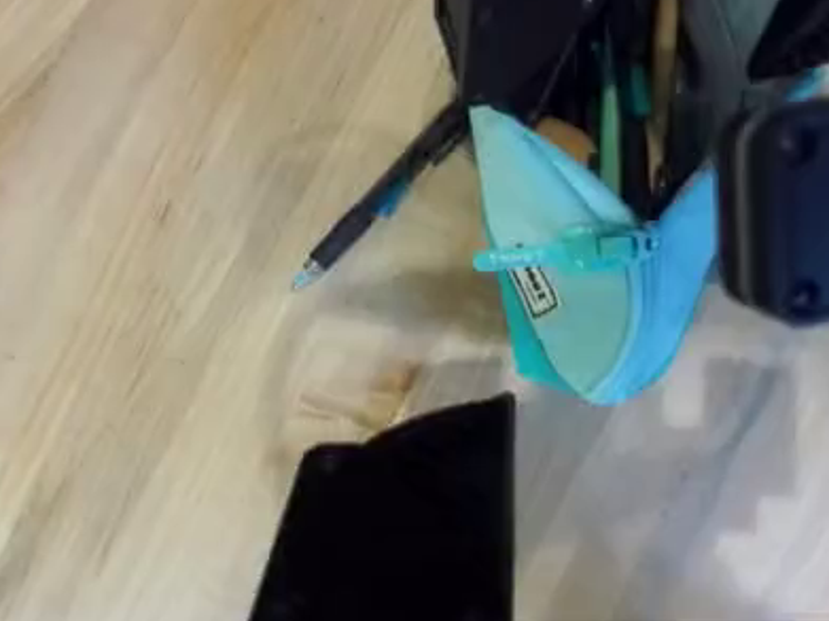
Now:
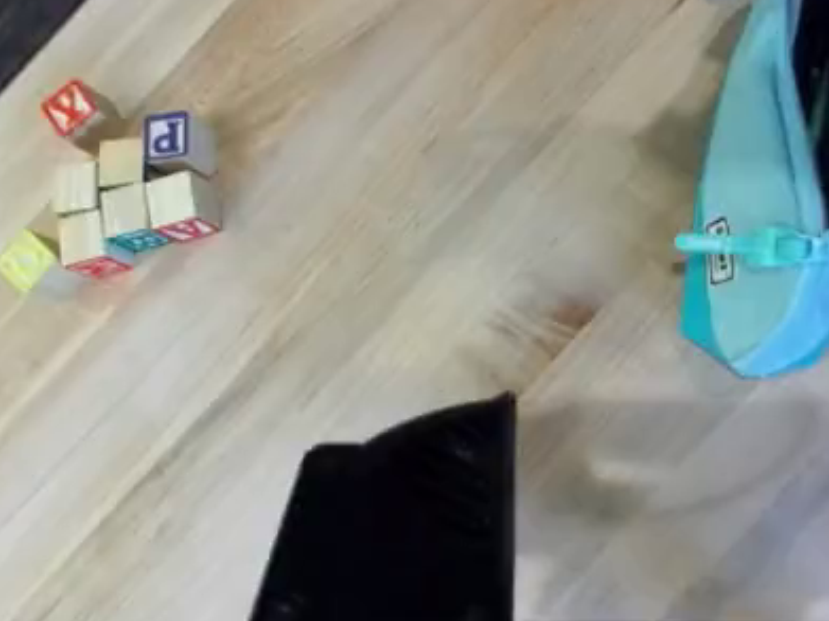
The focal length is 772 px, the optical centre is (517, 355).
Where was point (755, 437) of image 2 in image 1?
[623, 465]
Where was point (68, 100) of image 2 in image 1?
out of view
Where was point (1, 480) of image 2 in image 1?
out of view
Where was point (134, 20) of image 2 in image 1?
out of view
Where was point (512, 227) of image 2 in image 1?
[295, 293]
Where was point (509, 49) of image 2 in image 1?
[231, 72]
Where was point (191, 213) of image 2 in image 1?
out of view
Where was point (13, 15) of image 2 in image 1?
out of view
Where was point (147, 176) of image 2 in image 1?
out of view
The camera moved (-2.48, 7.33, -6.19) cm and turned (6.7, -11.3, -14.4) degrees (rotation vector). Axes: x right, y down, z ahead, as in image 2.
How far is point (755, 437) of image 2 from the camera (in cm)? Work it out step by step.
Match in image 1: (623, 465)
Lens distortion: small
Without the rotation = (623, 465) rotated by (-6.7, 11.3, 14.4) degrees = (743, 610)
Disparity in y = 610 - 437 = 173 px
Pixels from centre = 610 - 355 = 255 px
Depth = (focal length * move down - pixels from centre * move ahead) / disparity = (772 * 7.33 - 255 * (-6.19)) / 173 = (5658.76 - (-1578.45)) / 173 = 7237.21 / 173 = 41.8 cm
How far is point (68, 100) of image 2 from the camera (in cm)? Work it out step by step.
Match in image 1: out of view, so can't triangulate
Estimated depth ≈ 48.2 cm
